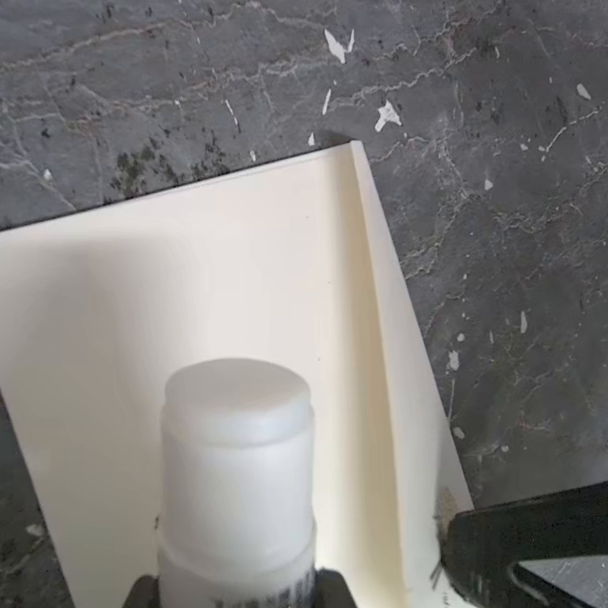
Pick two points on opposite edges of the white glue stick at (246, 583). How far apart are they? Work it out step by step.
Actual span ≈ 2.3 cm
Endpoints: (159, 583), (313, 583)
Apparent span = 313 - 159 = 154 px
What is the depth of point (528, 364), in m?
0.178
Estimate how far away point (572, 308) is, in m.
0.193
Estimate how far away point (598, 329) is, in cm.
19.9
